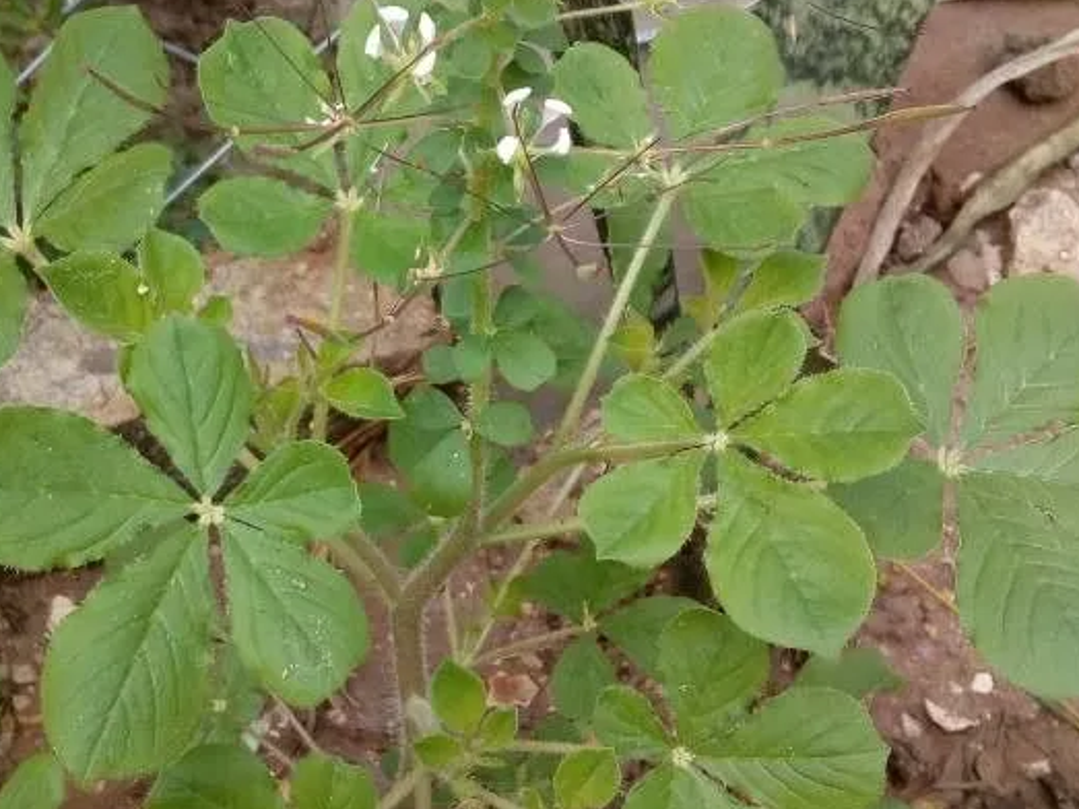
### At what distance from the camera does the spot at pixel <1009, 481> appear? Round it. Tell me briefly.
I'd say 0.39 m.

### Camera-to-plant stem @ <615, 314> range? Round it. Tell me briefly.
The plant stem @ <615, 314> sits about 0.38 m away.

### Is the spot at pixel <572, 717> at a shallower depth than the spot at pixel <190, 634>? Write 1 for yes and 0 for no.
0

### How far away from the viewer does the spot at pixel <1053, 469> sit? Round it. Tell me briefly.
0.40 m, roughly.

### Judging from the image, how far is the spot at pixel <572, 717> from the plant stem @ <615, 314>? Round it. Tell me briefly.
0.09 m

